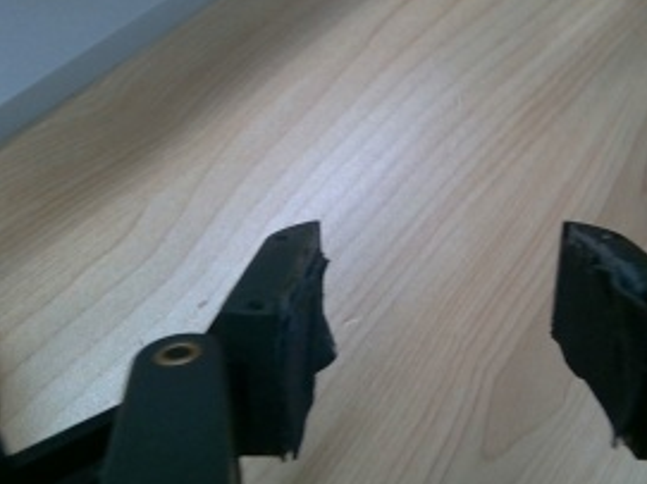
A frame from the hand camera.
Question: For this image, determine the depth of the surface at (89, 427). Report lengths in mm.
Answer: 71

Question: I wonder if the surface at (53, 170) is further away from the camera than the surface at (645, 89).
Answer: No.

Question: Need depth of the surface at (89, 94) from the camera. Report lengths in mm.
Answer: 185

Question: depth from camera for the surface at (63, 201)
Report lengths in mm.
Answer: 169

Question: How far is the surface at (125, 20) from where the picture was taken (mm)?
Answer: 186

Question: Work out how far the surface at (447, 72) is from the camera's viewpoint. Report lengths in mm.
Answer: 207

